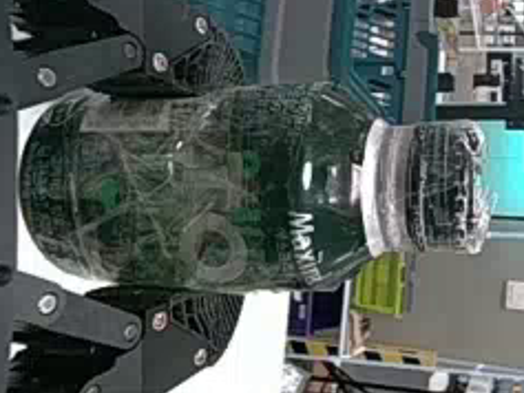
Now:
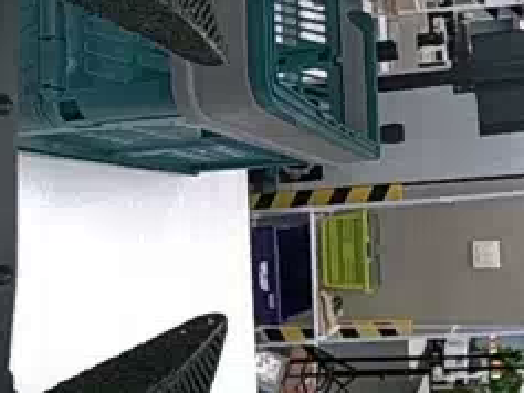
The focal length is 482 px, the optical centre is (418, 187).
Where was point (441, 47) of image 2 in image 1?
[496, 89]
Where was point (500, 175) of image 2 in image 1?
out of view
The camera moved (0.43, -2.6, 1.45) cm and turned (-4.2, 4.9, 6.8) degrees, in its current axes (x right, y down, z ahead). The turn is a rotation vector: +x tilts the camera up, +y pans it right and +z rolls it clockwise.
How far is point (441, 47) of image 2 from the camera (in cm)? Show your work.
Same point in image 1: (496, 89)
Lens distortion: small
With the camera's turn undone = (496, 89) rotated by (4.2, -4.9, -6.8) degrees = (441, 46)
Shift in y = 46 - 47 = -1 px, too small to triangulate
Depth ~ 872.2 cm
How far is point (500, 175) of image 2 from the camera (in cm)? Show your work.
Same point in image 1: out of view, so can't triangulate
Depth ~ 224.1 cm
